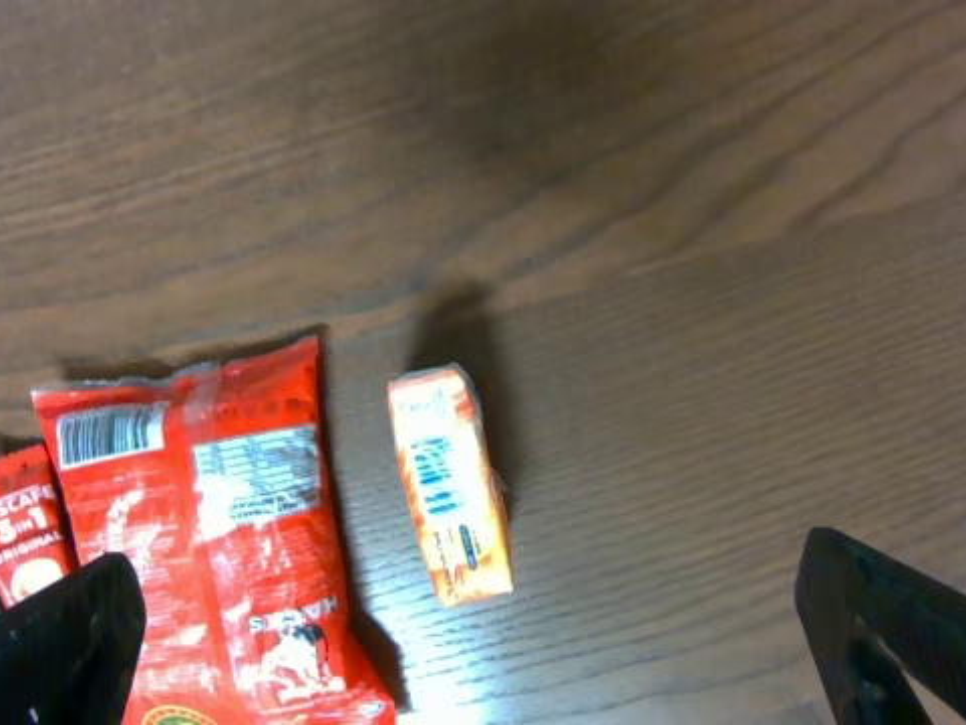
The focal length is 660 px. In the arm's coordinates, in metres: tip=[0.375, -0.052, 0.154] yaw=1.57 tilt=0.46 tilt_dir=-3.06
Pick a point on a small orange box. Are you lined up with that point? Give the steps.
Small orange box: at (447, 476)
Where the gripper would land: (467, 480)
Error right in the image ≈ -0.006 m
Error up in the image ≈ 0.001 m
Image right, in the arm's axes = (cos(yaw), sin(yaw)) = (cos(1.57), sin(1.57)) = (0.001, 1.000)
Image up, in the arm's axes = (-sin(yaw), cos(yaw)) = (-1.000, 0.001)
Move = error right × image right + error up × image up = -0.006 × (0.001, 1.000) + 0.001 × (-1.000, 0.001) = (-0.001, -0.006) m
Goal = tip + move = (0.375, -0.052) + (-0.001, -0.006) = (0.374, -0.058) m
Length of the move = √((-0.001)² + (-0.006)²) = 0.006 m
Lined up (within 0.02 m)? 0.006 < 0.02, so yes
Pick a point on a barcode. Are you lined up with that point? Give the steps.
Barcode: at (103, 433)
Where the gripper would land: (467, 480)
Error right in the image ≈ -0.133 m
Error up in the image ≈ 0.011 m
Image right, in the arm's axes = (cos(yaw), sin(yaw)) = (cos(1.57), sin(1.57)) = (0.001, 1.000)
Image up, in the arm's axes = (-sin(yaw), cos(yaw)) = (-1.000, 0.001)
Move = error right × image right + error up × image up = -0.133 × (0.001, 1.000) + 0.011 × (-1.000, 0.001) = (-0.011, -0.133) m
Goal = tip + move = (0.375, -0.052) + (-0.011, -0.133) = (0.364, -0.185) m
Length of the move = √((-0.011)² + (-0.133)²) = 0.133 m
Lined up (within 0.02 m)? 0.133 ≥ 0.02, so no
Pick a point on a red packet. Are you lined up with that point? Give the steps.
Red packet: at (5, 492)
Where the gripper would land: (467, 480)
Error right in the image ≈ -0.179 m
Error up in the image ≈ -0.013 m
Image right, in the arm's axes = (cos(yaw), sin(yaw)) = (cos(1.57), sin(1.57)) = (0.001, 1.000)
Image up, in the arm's axes = (-sin(yaw), cos(yaw)) = (-1.000, 0.001)
Move = error right × image right + error up × image up = -0.179 × (0.001, 1.000) + (-0.013) × (-1.000, 0.001) = (0.013, -0.179) m
Goal = tip + move = (0.375, -0.052) + (0.013, -0.179) = (0.388, -0.231) m
Length of the move = √(0.013² + (-0.179)²) = 0.179 m
Lined up (within 0.02 m)? 0.179 ≥ 0.02, so no
